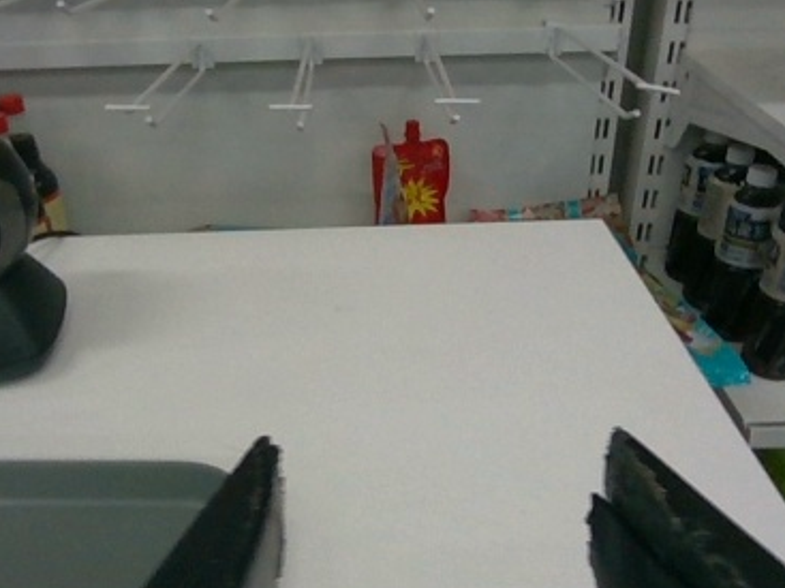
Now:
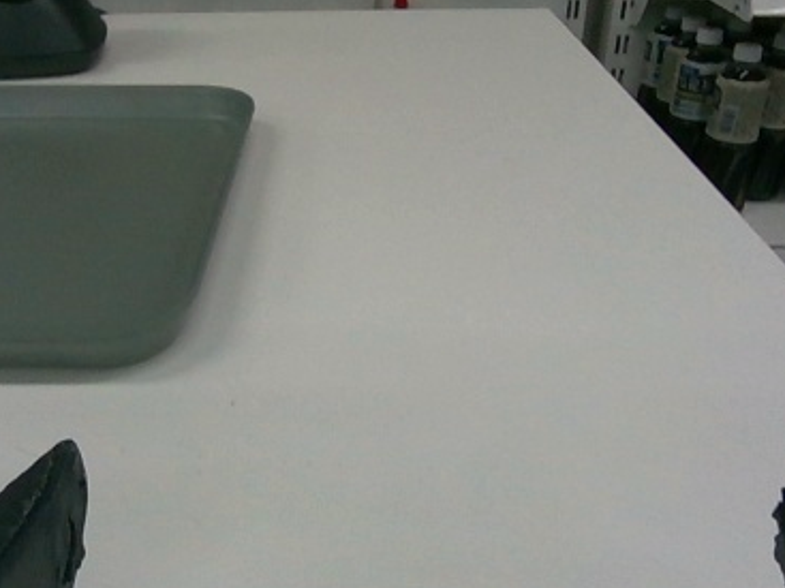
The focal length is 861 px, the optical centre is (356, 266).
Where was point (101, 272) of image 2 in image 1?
out of view
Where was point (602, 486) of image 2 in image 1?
out of view
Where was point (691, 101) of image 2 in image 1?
[742, 247]
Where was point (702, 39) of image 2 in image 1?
[754, 180]
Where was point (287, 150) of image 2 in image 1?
[300, 574]
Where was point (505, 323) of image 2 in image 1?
out of view
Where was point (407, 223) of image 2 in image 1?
out of view
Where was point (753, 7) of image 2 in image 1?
out of view
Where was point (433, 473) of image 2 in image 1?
out of view
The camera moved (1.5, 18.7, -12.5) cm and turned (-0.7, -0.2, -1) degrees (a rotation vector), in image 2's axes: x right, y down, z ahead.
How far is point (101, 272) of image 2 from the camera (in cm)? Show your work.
In image 1: out of view, so can't triangulate
Depth: about 36.1 cm
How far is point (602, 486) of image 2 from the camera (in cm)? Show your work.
In image 1: out of view, so can't triangulate
Depth: about 25.3 cm
